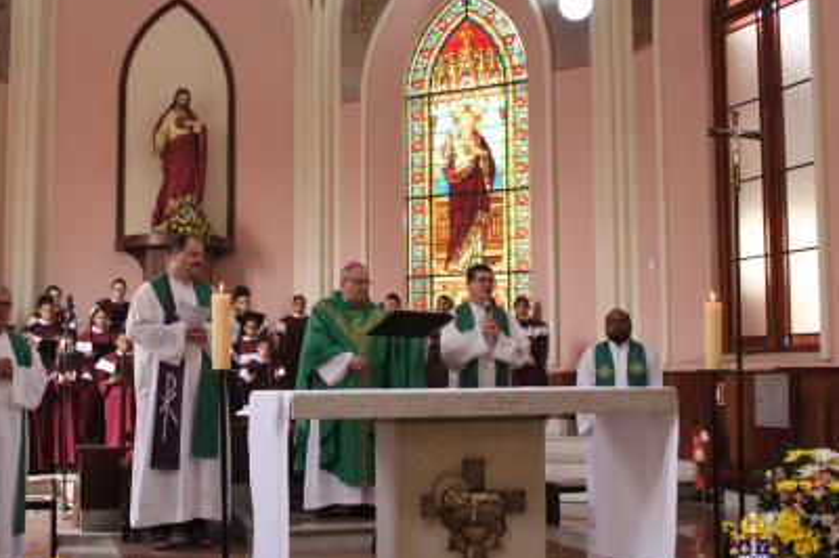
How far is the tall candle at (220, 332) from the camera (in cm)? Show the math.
Endpoints: (222, 282), (222, 371)
Physical span ≈ 30.8 cm
Apparent span = 371 - 282 = 89 px
Focal length ≈ 1140 px
Depth = focal length · physical span / apparent span = 1140 · 30.8 / 89 = 394.5 cm
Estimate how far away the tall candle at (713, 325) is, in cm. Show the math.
Endpoints: (713, 290), (713, 370)
Physical span ≈ 34.5 cm
Apparent span = 370 - 290 = 80 px
Depth = focal length · physical span / apparent span = 1140 · 34.5 / 80 = 491.6 cm
